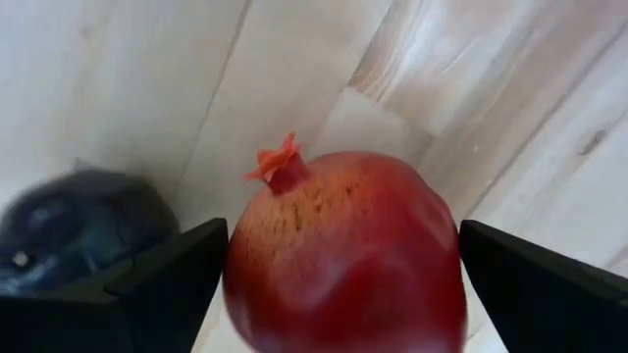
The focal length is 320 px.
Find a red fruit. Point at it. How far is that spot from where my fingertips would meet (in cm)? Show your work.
Where the fingertips would meet: at (346, 234), depth ≈ 10.9 cm
Red fruit: at (342, 260), depth ≈ 7.7 cm
Ahead = object depth - fingertip depth = 7.7 - 10.9 = -3.2 cm
Right of the fingertips ≈ -0.4 cm
Down from the fingertips ≈ 0.1 cm
Straight-line distance = √(ahead² + right² + down²) = √((-3.2)² + (-0.4)² + 0.1²) = 3.2 cm
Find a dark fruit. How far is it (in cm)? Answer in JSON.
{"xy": [79, 230], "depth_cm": 10.1}
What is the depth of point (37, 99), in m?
0.121
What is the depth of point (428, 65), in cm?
11.7
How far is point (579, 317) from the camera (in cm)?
6.4
